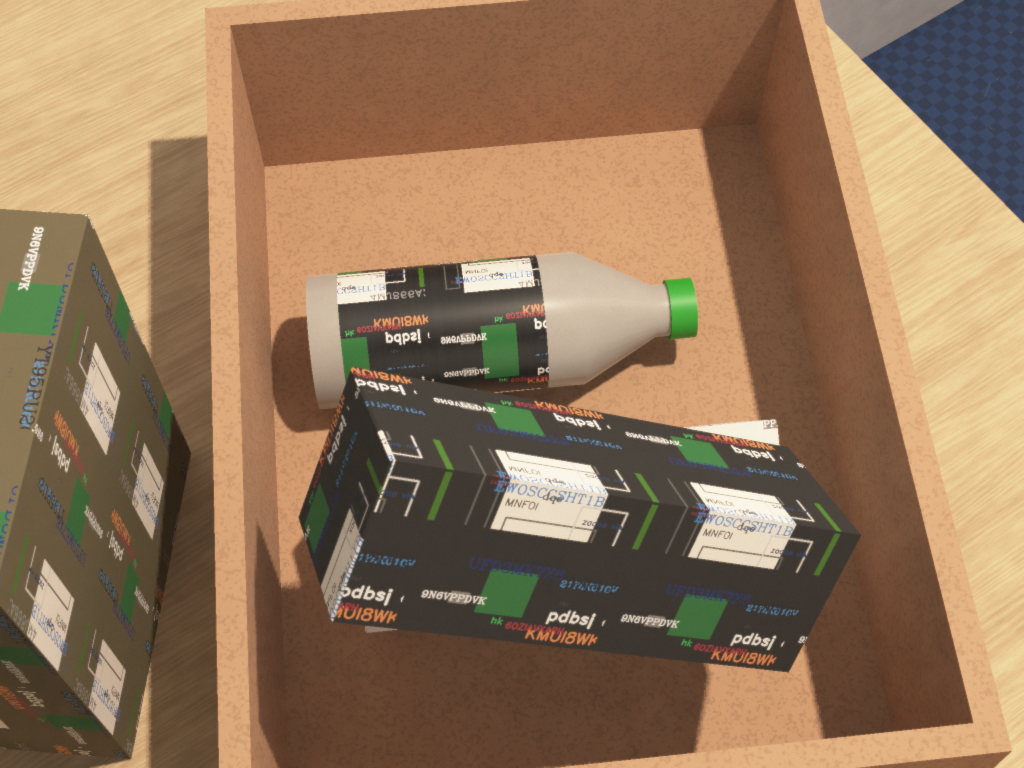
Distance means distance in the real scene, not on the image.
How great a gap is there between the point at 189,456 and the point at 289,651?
0.381 feet

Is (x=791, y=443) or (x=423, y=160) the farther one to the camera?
(x=423, y=160)

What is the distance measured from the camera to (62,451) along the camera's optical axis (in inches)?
23.04

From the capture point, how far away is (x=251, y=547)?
654 mm

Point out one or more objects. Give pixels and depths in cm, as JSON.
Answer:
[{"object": "bottle", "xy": [488, 322], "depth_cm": 74.4}]

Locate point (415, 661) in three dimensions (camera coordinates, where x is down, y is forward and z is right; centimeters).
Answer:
(13.0, 73.1, -4.5)

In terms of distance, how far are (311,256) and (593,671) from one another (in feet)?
0.890

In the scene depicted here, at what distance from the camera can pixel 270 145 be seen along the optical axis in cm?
84.7

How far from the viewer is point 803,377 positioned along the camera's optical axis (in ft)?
2.629

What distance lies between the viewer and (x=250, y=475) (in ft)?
2.209

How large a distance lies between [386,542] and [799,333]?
13.66 inches

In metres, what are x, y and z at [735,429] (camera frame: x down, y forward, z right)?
(0.020, 0.684, 0.098)

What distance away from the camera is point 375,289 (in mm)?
750

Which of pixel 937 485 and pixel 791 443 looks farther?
pixel 791 443

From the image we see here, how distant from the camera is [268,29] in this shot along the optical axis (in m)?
0.766

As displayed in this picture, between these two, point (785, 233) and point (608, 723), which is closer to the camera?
point (608, 723)

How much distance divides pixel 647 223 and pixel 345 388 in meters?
0.315

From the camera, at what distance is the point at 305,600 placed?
0.746 m
